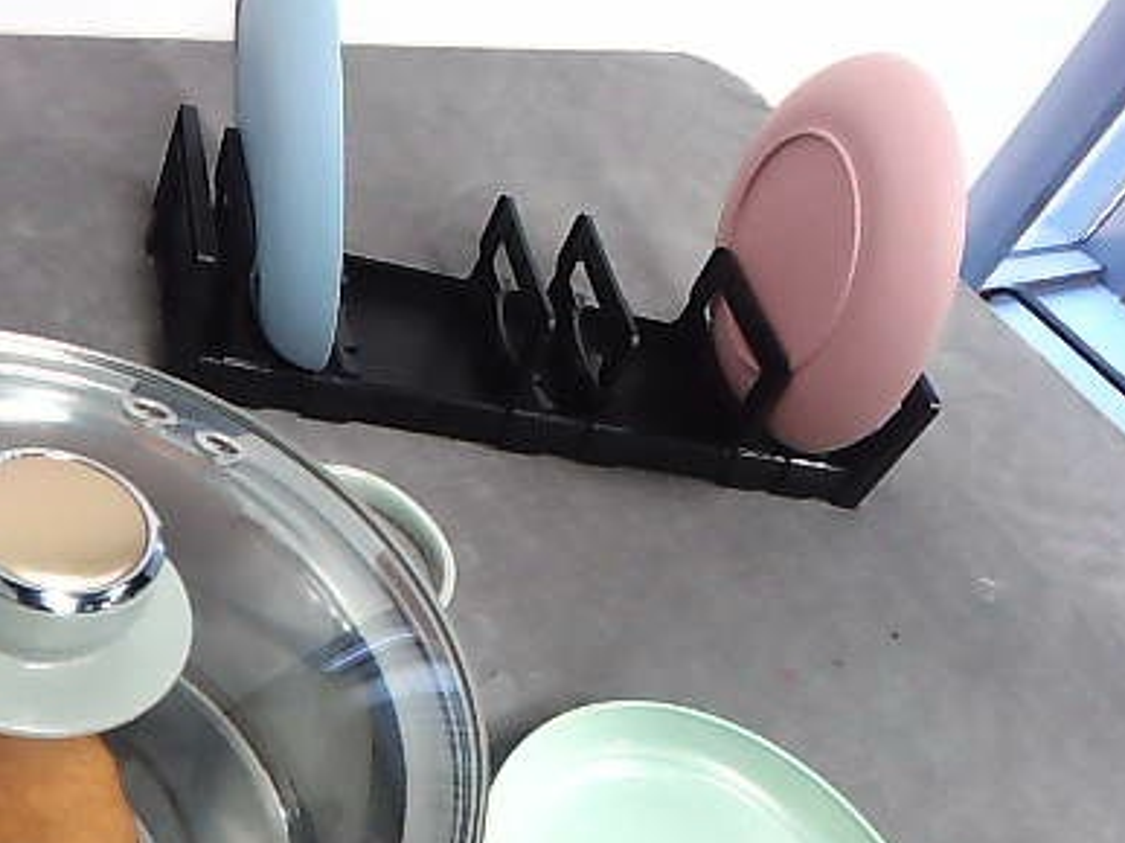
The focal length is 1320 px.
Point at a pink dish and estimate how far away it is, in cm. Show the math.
Position in the image: (847, 199)
Endpoints: (808, 79), (896, 404)
Apparent size = sqrt((896 - 808)**2 + (404 - 79)**2) = 337 px
True size ~ 17.3 cm
Depth = focal length * true size / apparent size = 1320 * 17.3 / 337 = 67.8 cm
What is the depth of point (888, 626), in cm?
70.5
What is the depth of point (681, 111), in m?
1.066
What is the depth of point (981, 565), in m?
0.779
